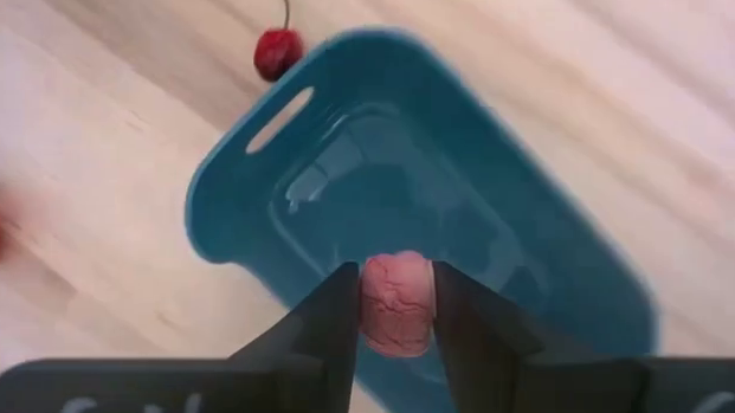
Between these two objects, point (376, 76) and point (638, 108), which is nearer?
point (376, 76)

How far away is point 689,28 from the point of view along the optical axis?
0.580 feet

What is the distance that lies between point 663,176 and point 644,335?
9.1cm

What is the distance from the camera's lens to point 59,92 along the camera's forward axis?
18.7 cm

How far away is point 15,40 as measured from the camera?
186 millimetres

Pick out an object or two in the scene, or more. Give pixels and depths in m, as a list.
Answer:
- cherry (277, 51): 0.165 m
- tub (343, 159): 0.182 m
- small pink fruit (397, 303): 0.094 m

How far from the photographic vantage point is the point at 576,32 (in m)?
0.178

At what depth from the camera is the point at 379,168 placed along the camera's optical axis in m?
0.181

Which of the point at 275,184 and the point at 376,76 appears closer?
the point at 376,76

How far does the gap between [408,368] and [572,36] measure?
17.5cm

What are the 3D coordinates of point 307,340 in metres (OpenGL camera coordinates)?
(-0.010, -0.022, -0.062)

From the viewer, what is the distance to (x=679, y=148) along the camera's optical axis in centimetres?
18.0

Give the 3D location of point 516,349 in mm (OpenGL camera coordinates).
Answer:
(24, -23, -61)

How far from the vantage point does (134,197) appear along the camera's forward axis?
18.9 cm

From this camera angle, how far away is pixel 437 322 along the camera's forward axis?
9.6 centimetres

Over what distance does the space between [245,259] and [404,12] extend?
0.435 ft
